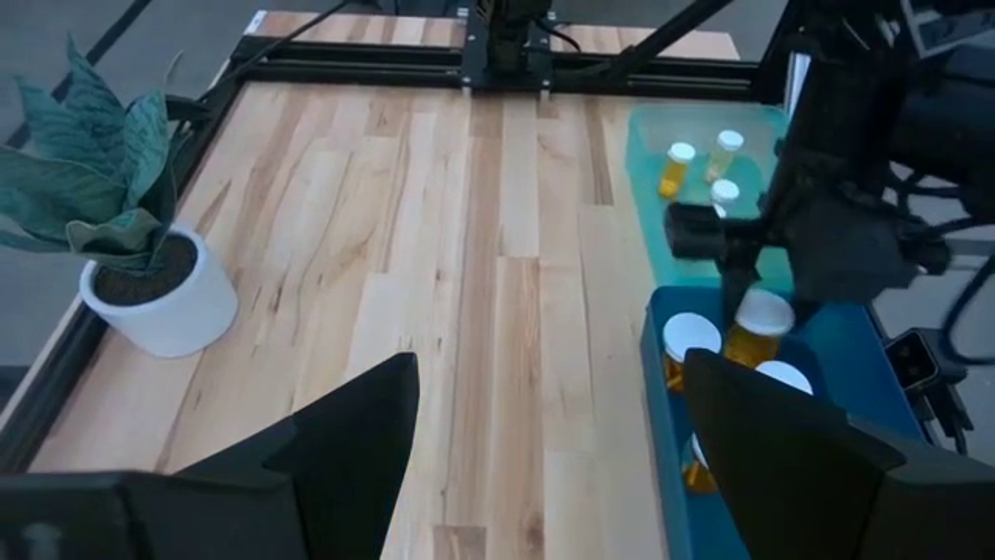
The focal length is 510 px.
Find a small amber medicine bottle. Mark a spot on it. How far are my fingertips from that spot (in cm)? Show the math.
Where the fingertips would meet: at (549, 373), depth ≈ 11.0 cm
Small amber medicine bottle: at (681, 150), depth ≈ 55.1 cm
Forward = object depth - fingertip depth = 55.1 - 11.0 = 44.1 cm
Right of the fingertips ≈ 18.6 cm
Down from the fingertips ≈ -16.7 cm
Distance = sqrt(forward^2 + right^2 + down^2) = sqrt(44.1^2 + 18.6^2 + (-16.7)^2) = 50.7 cm
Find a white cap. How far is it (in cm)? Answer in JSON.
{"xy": [689, 329], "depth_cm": 41.1}
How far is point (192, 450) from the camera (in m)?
0.406
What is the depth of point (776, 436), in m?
0.075
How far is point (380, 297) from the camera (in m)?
0.500
